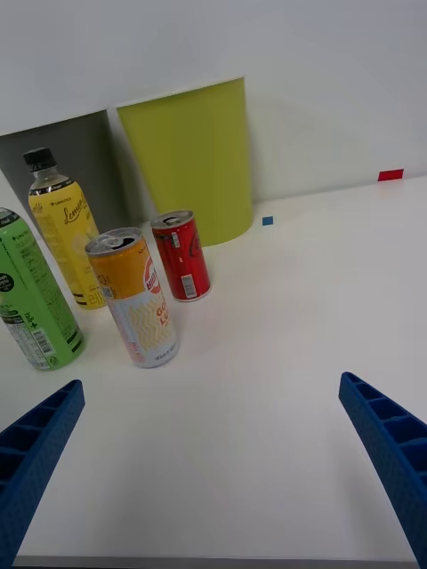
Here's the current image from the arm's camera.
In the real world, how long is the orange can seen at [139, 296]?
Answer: 5.5 inches.
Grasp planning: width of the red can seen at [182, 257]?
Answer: 2.0 inches.
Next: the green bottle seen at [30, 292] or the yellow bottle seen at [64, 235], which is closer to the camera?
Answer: The green bottle.
